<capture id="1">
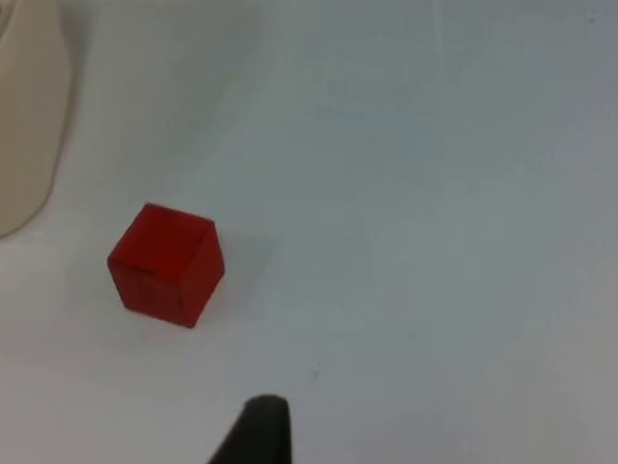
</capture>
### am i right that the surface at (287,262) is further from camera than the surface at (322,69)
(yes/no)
No.

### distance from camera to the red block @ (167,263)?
43.0 cm.

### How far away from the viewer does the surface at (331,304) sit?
45.9 cm.

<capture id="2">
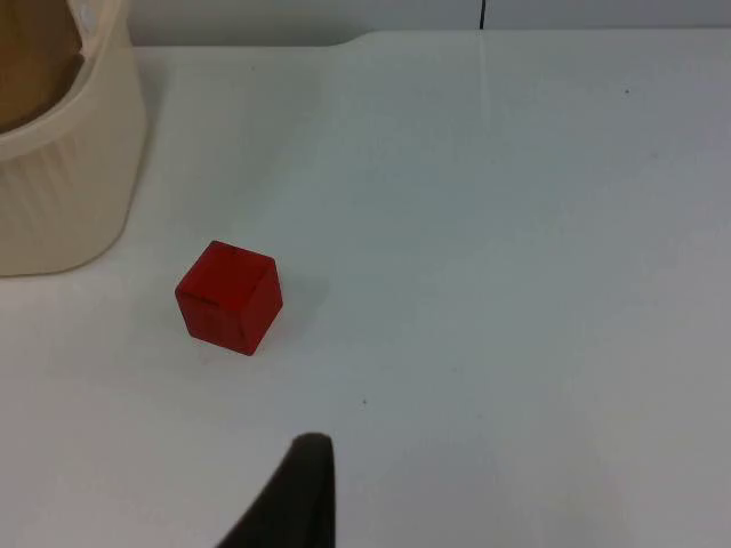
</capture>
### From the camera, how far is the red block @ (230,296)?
42.3 cm.

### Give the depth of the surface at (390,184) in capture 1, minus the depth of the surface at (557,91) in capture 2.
-10.7 cm.

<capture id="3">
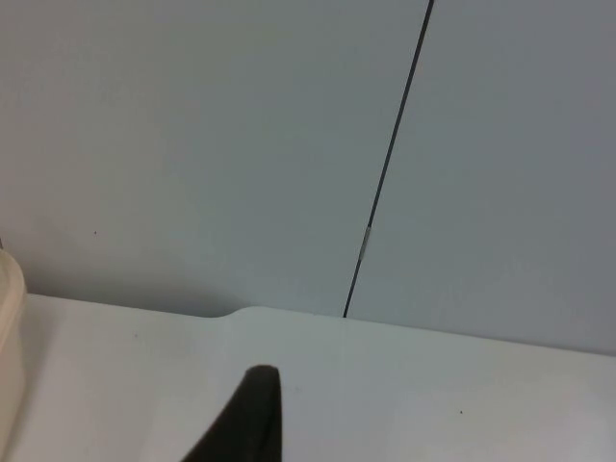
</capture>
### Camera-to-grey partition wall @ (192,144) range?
52.6 cm.

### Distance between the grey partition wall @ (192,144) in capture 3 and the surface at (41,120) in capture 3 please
13.3 cm.

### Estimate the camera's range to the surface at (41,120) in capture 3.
52.1 cm.

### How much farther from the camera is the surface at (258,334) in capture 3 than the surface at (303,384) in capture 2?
21.1 cm.

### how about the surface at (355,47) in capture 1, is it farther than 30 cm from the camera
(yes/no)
Yes.

